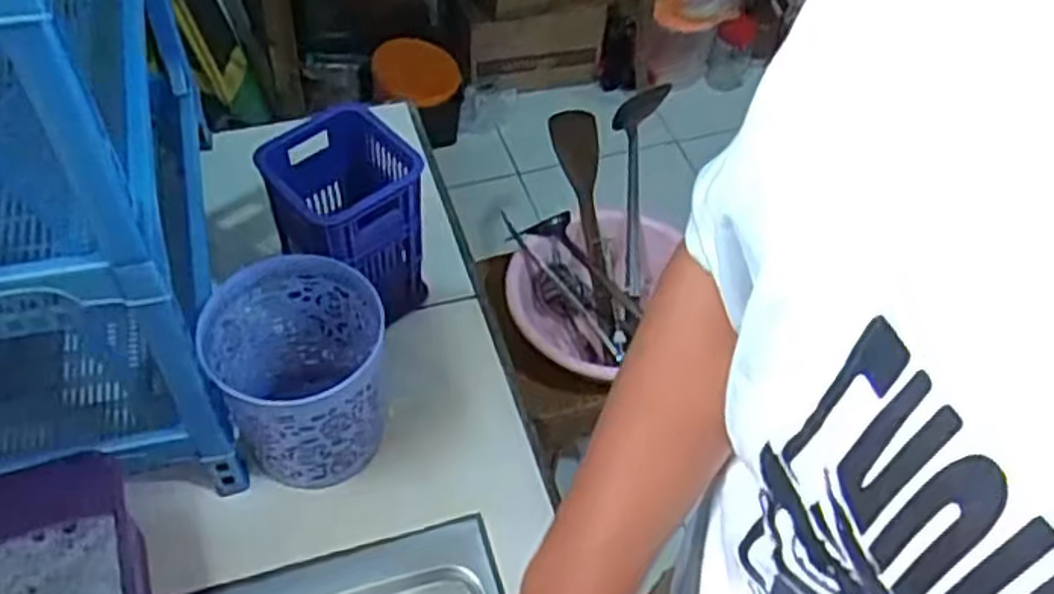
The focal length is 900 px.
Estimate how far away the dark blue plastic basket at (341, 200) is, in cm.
73.5
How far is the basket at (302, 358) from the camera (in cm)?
66.9
